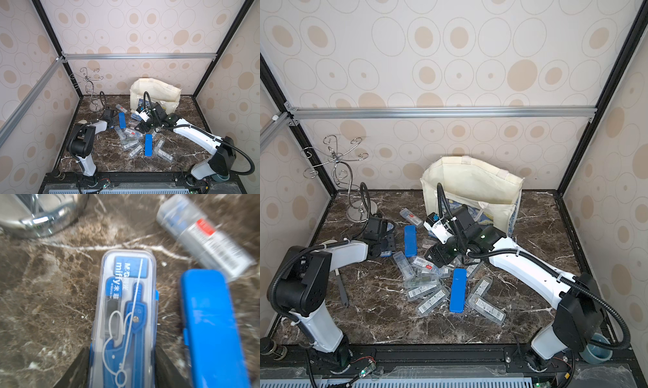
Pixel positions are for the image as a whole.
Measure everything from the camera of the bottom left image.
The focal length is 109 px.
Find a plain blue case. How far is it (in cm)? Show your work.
Pixel: (210, 328)
Opposite edges: (184, 335), (236, 325)
Apparent size = sqrt((236 - 184)**2 + (335 - 325)**2) = 53 px
True size ~ 5.4 cm
Distance from the camera = focal length * true size / apparent size = 109 * 5.4 / 53 = 11.1 cm
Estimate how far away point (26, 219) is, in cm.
13.3
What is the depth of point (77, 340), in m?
0.121
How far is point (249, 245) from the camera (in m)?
0.154
